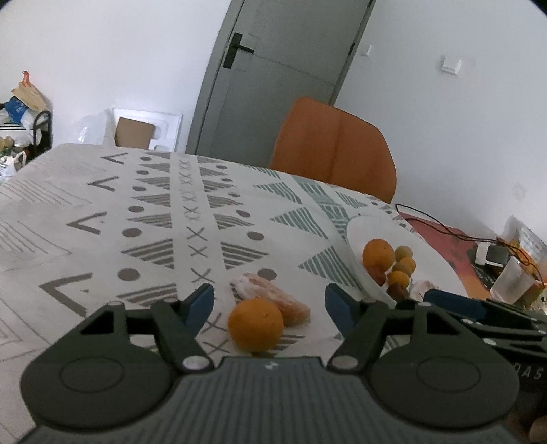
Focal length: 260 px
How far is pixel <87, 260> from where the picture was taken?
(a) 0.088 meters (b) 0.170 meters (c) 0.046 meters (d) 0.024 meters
b
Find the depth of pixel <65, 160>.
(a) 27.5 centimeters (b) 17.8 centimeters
a
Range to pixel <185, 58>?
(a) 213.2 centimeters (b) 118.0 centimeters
b
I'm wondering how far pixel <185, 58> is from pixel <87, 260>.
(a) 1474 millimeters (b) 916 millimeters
a
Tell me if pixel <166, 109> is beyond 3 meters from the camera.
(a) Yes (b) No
b
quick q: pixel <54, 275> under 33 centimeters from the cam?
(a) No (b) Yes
b
